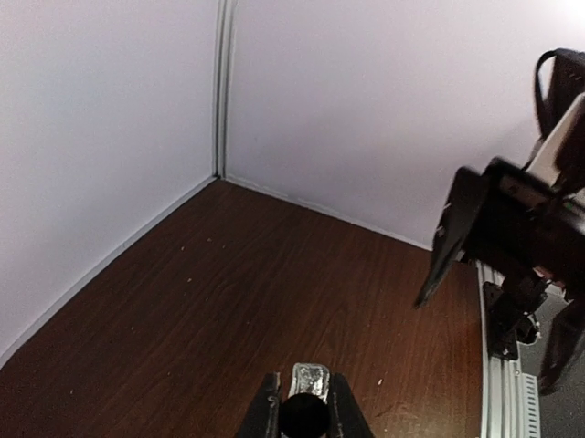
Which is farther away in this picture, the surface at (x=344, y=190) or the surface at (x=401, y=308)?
the surface at (x=344, y=190)
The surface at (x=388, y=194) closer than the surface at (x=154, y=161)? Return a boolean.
false
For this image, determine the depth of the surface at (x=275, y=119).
710 mm
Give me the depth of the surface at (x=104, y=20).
347 mm
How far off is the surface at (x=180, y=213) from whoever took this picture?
660 mm
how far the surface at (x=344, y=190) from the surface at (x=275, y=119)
240 mm
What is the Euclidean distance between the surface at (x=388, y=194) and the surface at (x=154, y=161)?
533 mm
